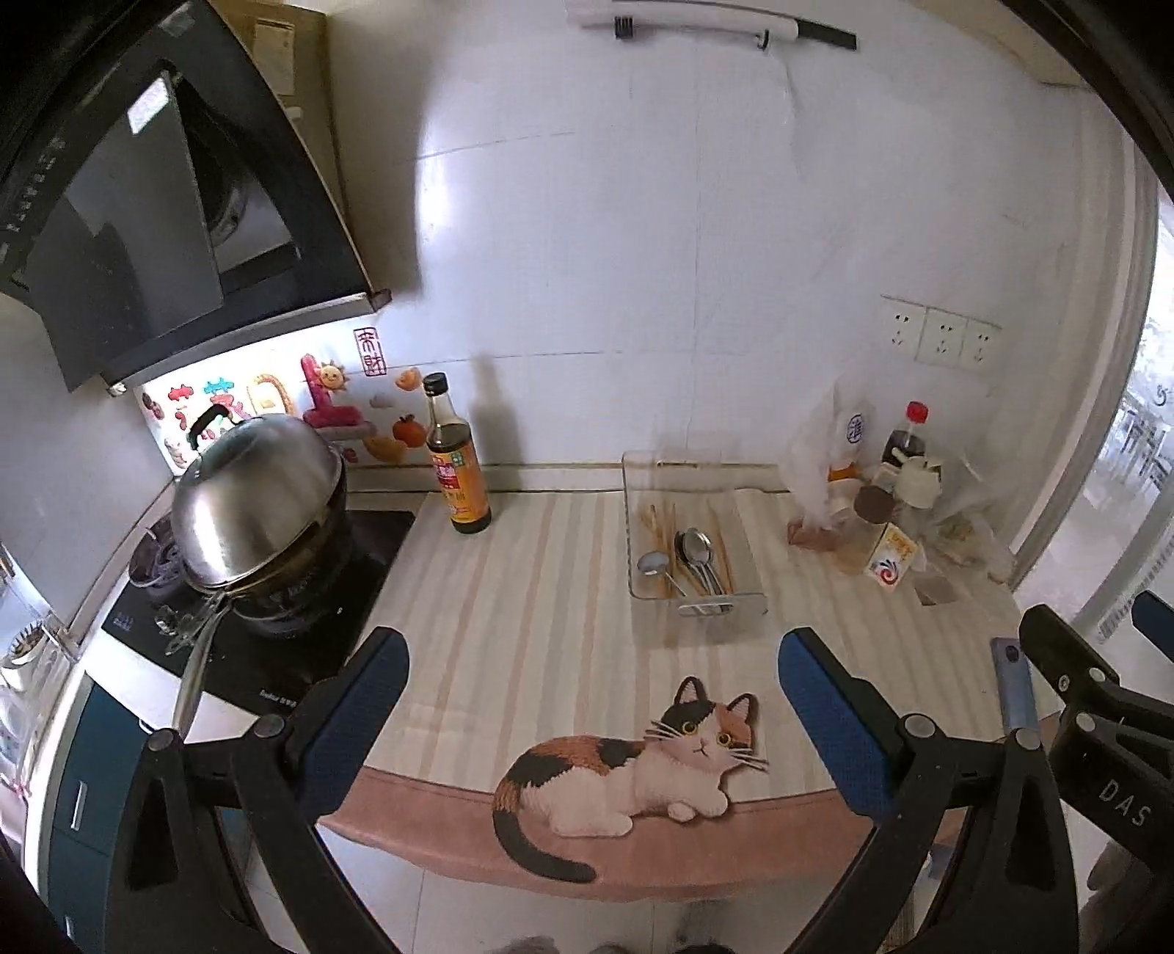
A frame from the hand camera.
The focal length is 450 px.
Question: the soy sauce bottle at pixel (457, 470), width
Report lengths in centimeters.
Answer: Roughly 6.2 cm

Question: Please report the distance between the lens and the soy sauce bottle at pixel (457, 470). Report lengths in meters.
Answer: Roughly 0.607 m

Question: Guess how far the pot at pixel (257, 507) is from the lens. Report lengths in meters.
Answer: Roughly 0.438 m

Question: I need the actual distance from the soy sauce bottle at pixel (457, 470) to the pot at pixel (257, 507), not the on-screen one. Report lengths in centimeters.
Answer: Roughly 28.0 cm

